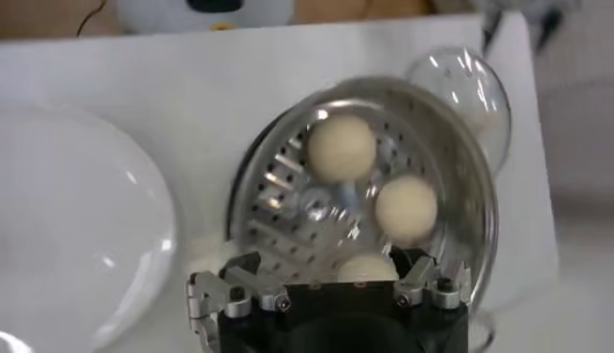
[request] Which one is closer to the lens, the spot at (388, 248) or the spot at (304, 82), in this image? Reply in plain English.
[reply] Comparing how far the spot at (388, 248) and the spot at (304, 82) are from the camera, the nearer is the spot at (388, 248).
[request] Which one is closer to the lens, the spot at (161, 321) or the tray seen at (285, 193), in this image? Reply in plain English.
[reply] Comparing how far the spot at (161, 321) and the tray seen at (285, 193) are from the camera, the nearer is the tray seen at (285, 193).
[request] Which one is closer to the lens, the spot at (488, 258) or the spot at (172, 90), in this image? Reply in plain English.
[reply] Comparing how far the spot at (488, 258) and the spot at (172, 90) are from the camera, the nearer is the spot at (488, 258).
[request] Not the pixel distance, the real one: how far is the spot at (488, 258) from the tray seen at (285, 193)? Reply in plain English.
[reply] Taking depth into account, the spot at (488, 258) and the tray seen at (285, 193) are 0.241 metres apart.
